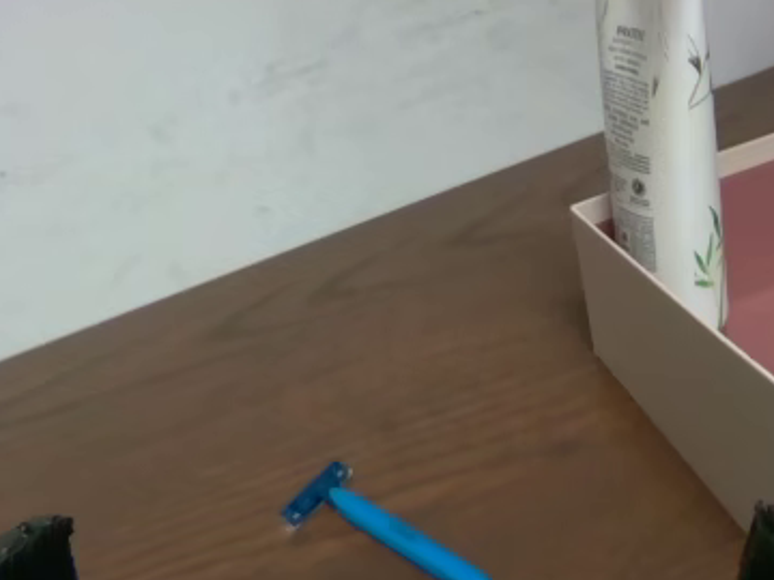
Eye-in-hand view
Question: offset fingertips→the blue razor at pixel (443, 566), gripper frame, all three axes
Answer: Should be 21 millimetres right, 151 millimetres down and 137 millimetres forward.

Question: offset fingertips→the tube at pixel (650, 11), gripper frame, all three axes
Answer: Should be 102 millimetres right, 54 millimetres up and 226 millimetres forward.

